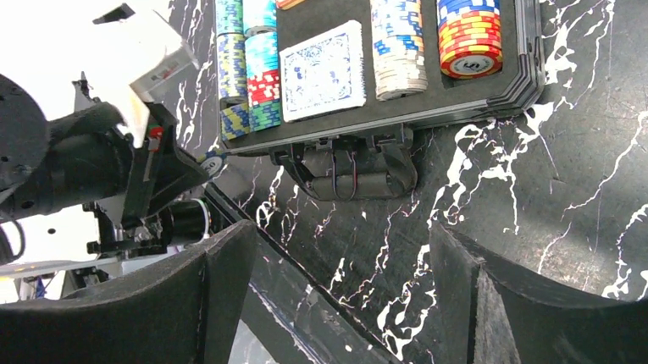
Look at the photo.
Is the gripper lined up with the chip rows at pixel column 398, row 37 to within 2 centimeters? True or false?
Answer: False
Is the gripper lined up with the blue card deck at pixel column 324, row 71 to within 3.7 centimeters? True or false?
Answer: False
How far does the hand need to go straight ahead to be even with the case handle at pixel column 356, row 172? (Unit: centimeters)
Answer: About 14.0 centimeters
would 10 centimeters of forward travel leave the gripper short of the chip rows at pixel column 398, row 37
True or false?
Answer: True
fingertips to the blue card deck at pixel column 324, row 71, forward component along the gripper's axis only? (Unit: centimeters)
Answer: About 18.5 centimeters
